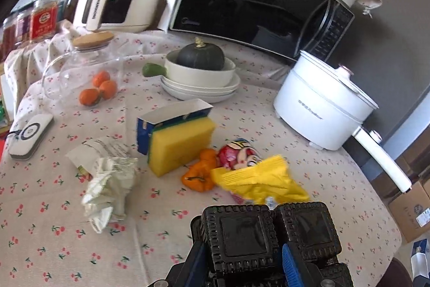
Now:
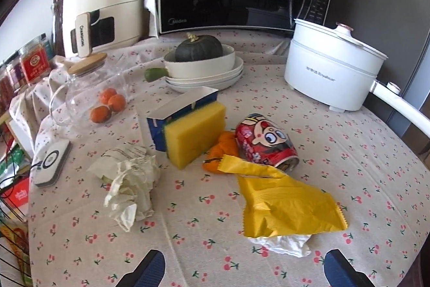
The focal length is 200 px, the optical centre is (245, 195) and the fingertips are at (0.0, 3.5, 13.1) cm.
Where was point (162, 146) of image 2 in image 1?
[144, 149]
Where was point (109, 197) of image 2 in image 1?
[89, 197]
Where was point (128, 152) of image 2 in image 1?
[110, 147]
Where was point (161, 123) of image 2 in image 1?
[151, 127]
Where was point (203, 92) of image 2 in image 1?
[197, 106]
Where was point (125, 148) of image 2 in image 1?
[108, 142]
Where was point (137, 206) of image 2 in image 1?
[112, 209]
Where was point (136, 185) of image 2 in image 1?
[116, 188]
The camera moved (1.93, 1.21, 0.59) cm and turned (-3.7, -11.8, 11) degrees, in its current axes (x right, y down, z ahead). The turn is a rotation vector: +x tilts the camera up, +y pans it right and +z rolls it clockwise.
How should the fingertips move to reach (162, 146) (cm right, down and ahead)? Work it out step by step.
Same point in image 1: (144, 149)
Lens distortion: too large to triangulate
Depth ~ 25.1 cm
Right of the camera ~ -11.5 cm
Down from the camera ~ -6.7 cm
From the fingertips = (right, down, depth) - fingertips = (-11.5, -6.7, 25.1) - (0.0, 3.5, 13.1) = (-11.5, -10.2, 12.0) cm
Between the fingers? no
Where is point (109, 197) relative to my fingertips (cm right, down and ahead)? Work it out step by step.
Same point in image 1: (89, 197)
Lens distortion: too large to triangulate
Depth ~ 13.6 cm
Right of the camera ~ -11.2 cm
Down from the camera ~ 0.2 cm
From the fingertips = (right, down, depth) - fingertips = (-11.2, 0.2, 13.6) - (0.0, 3.5, 13.1) = (-11.2, -3.3, 0.5) cm
Between the fingers? no
